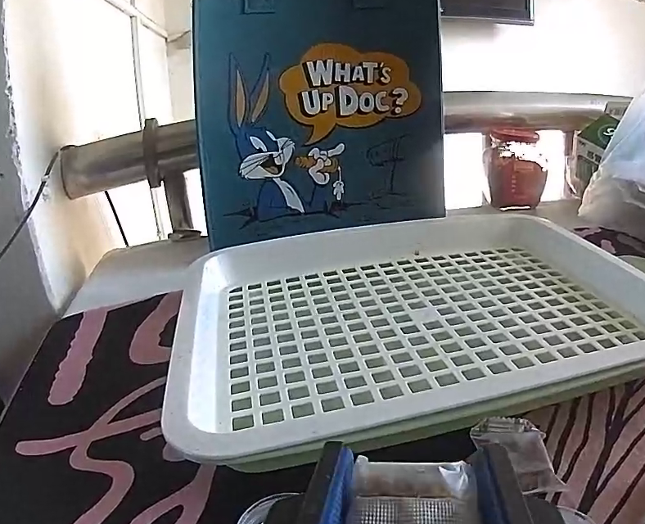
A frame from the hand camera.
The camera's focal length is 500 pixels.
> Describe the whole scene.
A white tray with a grid of holes sits on a dark cloth with pink patterns, and a teal panel with a cartoon rabbit stands behind it. A gripper's jaws reach in from the bottom edge near some clear plastic packaging. Bright light comes in behind a metal rail, with a red jar and a plastic bag at the right.
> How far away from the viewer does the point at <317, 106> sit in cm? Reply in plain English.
Close to 50.6 centimeters.
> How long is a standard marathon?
A standard marathon is about 42.2 kilometres long.
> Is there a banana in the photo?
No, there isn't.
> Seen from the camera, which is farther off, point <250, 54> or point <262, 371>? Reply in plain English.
I think point <250, 54>.
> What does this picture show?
It shows a tabletop with a perforated plastic tray in front of an upright panel printed with a cartoon rabbit.
